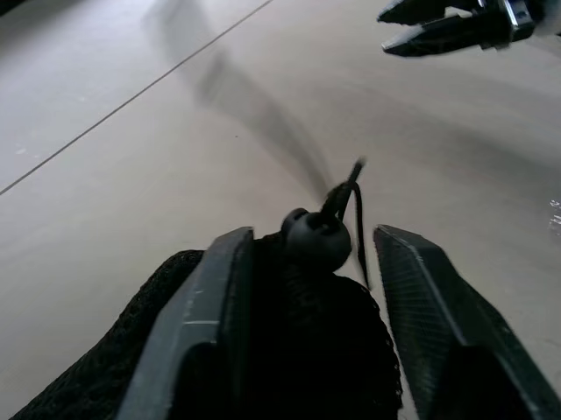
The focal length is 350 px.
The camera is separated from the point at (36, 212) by 17 centimetres.
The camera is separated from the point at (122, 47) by 28 centimetres.
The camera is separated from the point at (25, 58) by 25 centimetres.
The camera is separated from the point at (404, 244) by 8 centimetres.
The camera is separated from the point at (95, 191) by 18 centimetres.
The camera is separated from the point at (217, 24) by 34 centimetres.
